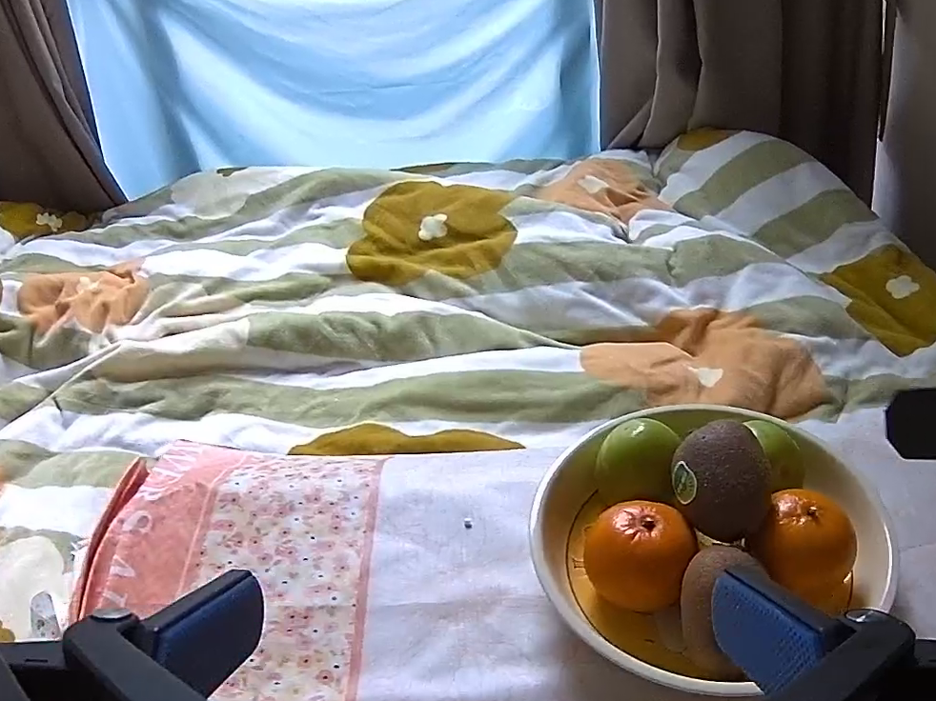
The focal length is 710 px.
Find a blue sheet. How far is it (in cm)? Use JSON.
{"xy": [431, 26], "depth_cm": 137.3}
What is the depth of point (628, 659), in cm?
29.9
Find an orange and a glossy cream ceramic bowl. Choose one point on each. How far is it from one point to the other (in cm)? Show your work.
Orange: at (638, 546), depth ≈ 33.3 cm
Glossy cream ceramic bowl: at (574, 494), depth ≈ 40.5 cm
Difference across the image ≈ 2.8 cm
Depth difference = 40.5 - 33.3 = 7.2 cm
Straight-line distance = √(difference across the image² + depth difference²) = √(2.8² + 7.2²) = 7.7 cm
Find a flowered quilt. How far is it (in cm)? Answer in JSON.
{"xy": [457, 306], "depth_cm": 93.2}
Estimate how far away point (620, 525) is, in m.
0.343
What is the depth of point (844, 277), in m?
0.953
